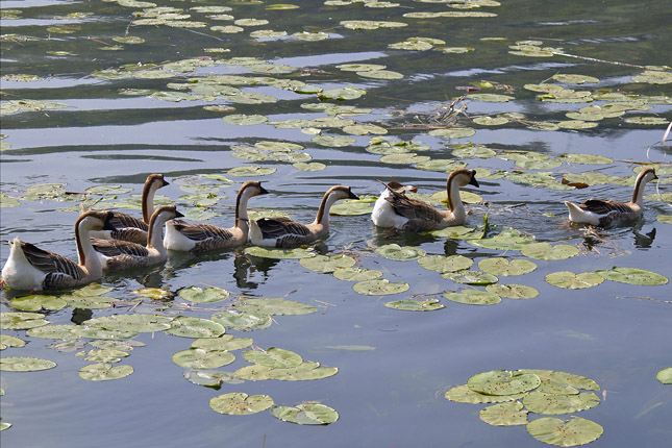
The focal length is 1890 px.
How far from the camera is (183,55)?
3644 centimetres

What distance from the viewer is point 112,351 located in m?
15.5

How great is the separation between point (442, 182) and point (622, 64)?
12259 mm

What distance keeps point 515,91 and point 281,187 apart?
914cm

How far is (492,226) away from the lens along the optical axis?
72.9ft

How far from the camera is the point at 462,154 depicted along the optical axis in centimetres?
2644

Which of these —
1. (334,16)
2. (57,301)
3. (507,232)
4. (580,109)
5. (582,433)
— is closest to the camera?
(582,433)

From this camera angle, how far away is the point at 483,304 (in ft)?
58.3

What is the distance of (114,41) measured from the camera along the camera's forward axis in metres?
39.0

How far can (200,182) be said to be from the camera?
24.7m

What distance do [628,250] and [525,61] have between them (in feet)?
53.7

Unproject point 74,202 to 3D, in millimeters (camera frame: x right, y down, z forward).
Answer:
(-3198, -261, 23062)

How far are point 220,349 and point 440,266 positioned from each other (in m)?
4.48

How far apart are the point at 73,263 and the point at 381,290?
311cm

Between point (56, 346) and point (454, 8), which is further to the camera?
point (454, 8)

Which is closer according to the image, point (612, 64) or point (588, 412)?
point (588, 412)

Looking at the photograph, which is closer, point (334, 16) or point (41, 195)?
point (41, 195)

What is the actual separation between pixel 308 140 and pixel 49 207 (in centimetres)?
620

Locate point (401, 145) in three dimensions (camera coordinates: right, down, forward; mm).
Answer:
(945, -1133, 27156)

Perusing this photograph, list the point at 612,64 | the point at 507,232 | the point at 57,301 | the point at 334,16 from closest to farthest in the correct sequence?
the point at 57,301, the point at 507,232, the point at 612,64, the point at 334,16

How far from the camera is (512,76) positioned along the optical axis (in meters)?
35.0

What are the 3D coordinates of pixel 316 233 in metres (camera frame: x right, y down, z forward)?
(-0.23, 0.12, 21.94)

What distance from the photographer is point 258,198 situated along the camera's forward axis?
960 inches
